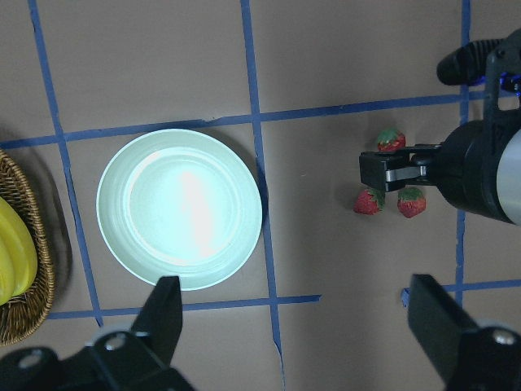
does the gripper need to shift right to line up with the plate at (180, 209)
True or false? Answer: False
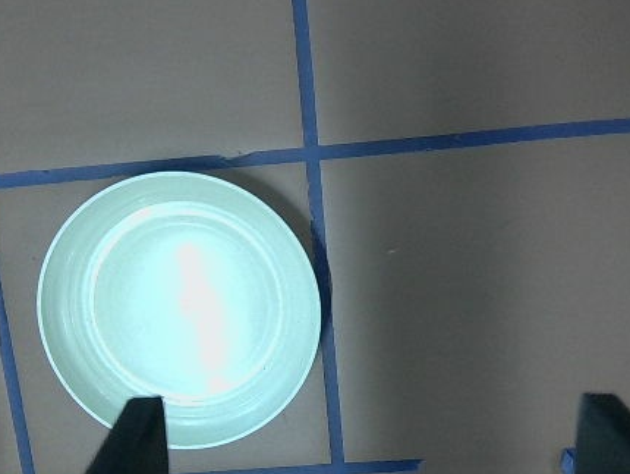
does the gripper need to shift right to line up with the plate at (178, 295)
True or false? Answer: False
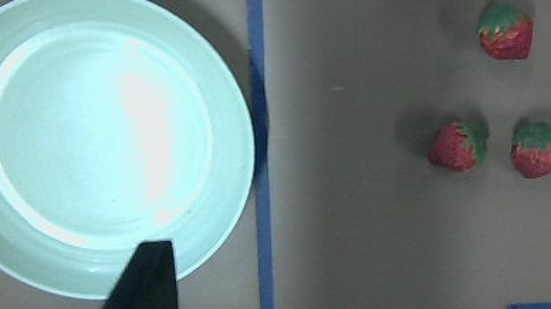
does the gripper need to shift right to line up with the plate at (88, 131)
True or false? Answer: False
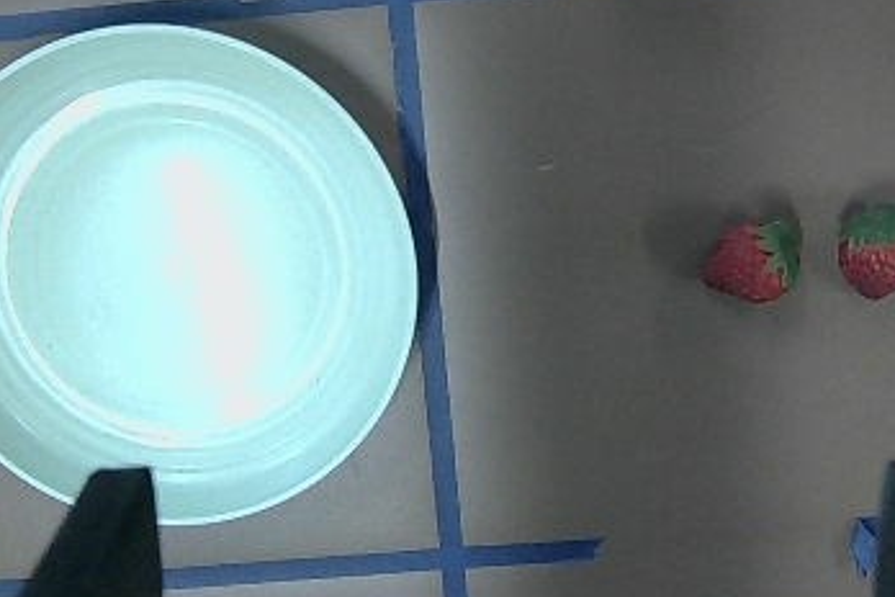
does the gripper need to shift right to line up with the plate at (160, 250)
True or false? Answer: False
